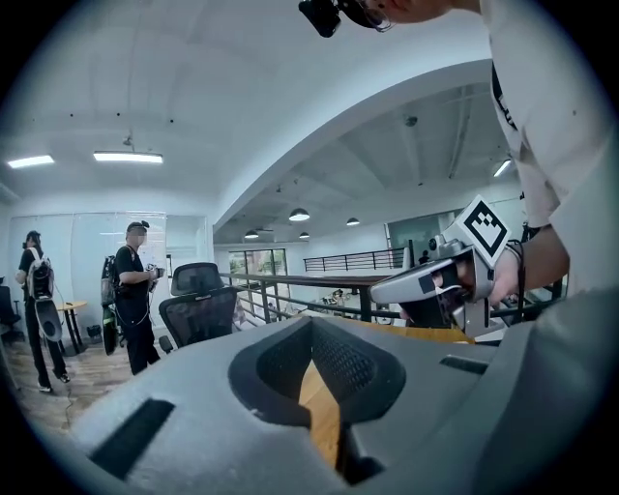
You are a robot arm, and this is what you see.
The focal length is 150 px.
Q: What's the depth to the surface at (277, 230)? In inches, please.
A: It's 254 inches away.
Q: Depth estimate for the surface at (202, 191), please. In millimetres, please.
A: Maybe 2877 millimetres.
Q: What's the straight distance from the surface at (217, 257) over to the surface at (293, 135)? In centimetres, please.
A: It comes to 586 centimetres.
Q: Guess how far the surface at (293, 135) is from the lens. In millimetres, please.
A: 1197 millimetres, roughly.
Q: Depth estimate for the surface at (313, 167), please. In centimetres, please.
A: It's about 386 centimetres away.
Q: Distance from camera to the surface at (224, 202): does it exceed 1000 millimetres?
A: yes
